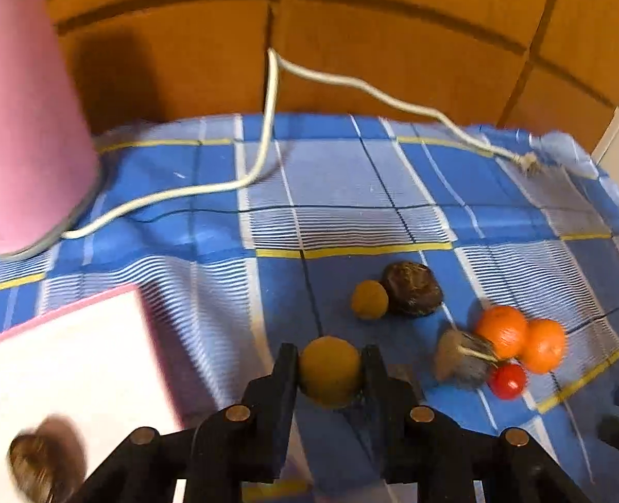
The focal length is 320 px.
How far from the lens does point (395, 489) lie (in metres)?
0.113

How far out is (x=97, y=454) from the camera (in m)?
0.118

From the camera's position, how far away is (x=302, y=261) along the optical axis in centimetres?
22.2

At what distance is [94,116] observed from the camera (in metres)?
0.305

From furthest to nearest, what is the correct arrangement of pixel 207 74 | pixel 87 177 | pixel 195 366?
pixel 207 74, pixel 87 177, pixel 195 366

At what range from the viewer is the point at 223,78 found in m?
0.327

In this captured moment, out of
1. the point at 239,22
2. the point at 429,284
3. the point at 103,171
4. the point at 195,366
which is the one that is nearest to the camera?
the point at 195,366

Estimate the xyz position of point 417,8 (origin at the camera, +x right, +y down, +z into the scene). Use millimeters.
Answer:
(127, -305, 290)

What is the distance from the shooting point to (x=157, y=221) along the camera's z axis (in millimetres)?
225

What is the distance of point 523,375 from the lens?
0.161m

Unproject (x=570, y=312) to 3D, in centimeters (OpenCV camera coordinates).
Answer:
(25.0, 5.5, 22.3)

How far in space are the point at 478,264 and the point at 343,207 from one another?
128 millimetres

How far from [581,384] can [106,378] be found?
1.158 ft

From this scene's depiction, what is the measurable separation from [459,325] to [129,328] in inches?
8.71

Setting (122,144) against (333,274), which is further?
(122,144)

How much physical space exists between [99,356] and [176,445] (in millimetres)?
130

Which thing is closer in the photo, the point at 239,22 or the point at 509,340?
the point at 509,340

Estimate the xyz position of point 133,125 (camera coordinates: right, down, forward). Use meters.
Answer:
(-0.215, -0.156, 0.322)

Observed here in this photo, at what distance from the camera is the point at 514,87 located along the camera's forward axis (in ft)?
1.272

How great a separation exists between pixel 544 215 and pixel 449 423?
0.367 metres

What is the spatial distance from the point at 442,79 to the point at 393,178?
0.695ft

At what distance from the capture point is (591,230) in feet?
1.052

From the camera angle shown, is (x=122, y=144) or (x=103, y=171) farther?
(x=122, y=144)
